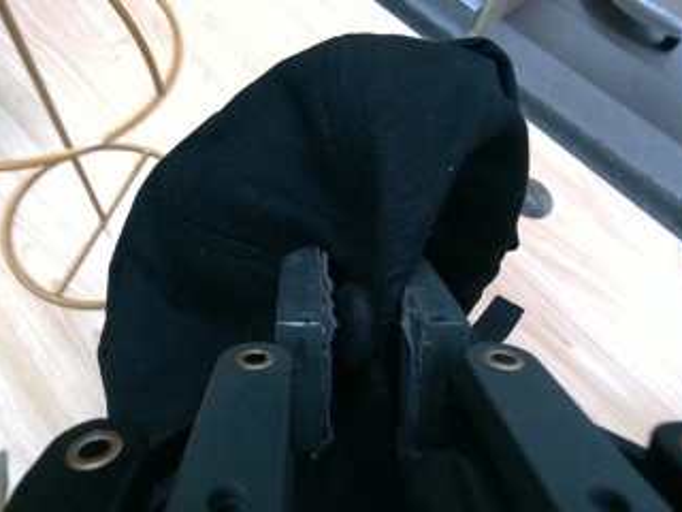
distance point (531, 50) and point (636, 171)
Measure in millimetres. 513 mm
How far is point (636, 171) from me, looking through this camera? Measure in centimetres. 137.4 cm
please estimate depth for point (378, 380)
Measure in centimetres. 9.0 cm
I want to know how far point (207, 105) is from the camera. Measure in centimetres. 44.8 cm
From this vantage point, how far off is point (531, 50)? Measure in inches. 60.8 in
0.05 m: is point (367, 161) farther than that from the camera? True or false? True
